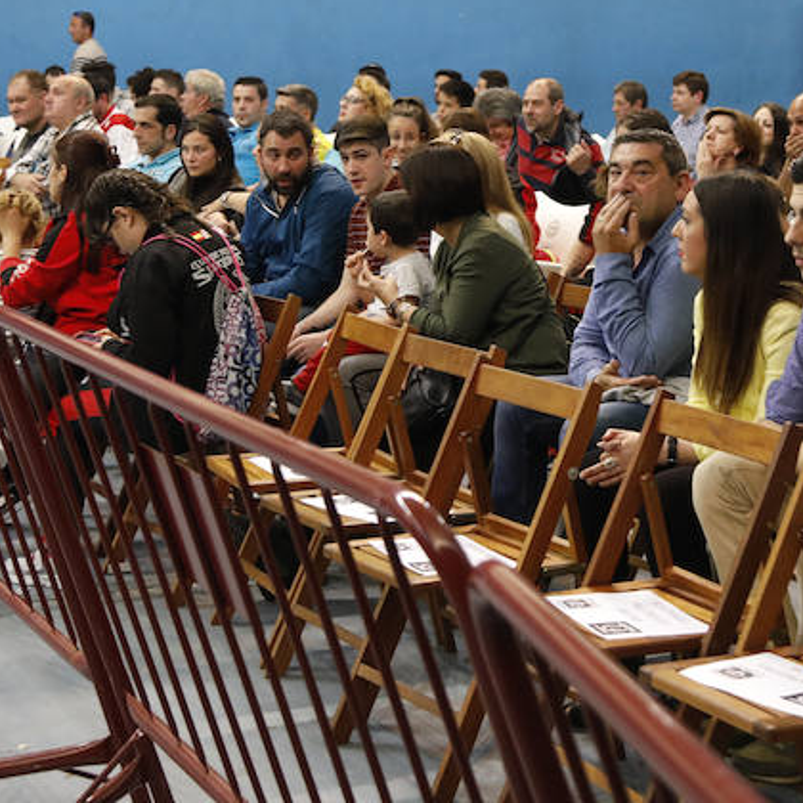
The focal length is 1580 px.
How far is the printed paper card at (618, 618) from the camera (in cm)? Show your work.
Endpoints: (548, 597), (707, 629)
True size ≈ 29.7 cm
Apparent size = √((707 − 548)² + (629 − 597)²) = 162 px
Distance = focal length × true size ÷ apparent size = 1580 × 29.7 ÷ 162 = 289.7 cm
